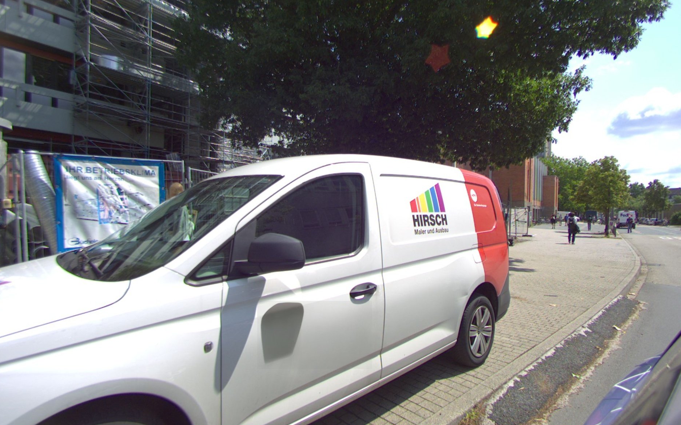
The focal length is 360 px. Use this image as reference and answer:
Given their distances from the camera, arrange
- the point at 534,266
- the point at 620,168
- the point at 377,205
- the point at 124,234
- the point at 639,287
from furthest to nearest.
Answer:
1. the point at 620,168
2. the point at 534,266
3. the point at 639,287
4. the point at 124,234
5. the point at 377,205

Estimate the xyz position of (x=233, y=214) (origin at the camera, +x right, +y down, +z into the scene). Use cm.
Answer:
(-53, 1, 178)

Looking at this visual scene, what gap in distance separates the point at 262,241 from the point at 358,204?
124 cm

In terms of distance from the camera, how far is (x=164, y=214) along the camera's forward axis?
2.87m

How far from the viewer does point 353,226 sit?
2.45 metres

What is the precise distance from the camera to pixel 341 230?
102 inches

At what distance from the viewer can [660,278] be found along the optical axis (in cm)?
893

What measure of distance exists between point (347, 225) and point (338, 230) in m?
0.10

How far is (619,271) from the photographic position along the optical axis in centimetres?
907

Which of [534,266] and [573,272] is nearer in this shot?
[573,272]

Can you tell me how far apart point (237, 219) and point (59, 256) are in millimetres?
1324

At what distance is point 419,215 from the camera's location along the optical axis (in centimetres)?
270

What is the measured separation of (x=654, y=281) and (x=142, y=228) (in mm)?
10732

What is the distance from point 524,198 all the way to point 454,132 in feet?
108

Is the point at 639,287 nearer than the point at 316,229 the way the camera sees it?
No

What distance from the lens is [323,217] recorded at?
2.40 metres

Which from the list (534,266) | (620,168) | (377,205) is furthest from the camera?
(620,168)

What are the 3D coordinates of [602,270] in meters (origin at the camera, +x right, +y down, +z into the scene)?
(6.43, 1.38, 8.98)

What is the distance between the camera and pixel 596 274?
838 cm

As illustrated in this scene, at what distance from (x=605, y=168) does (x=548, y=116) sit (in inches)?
706

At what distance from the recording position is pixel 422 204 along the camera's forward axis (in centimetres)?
284

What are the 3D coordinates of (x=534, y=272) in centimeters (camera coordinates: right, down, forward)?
(443, 133, 831)
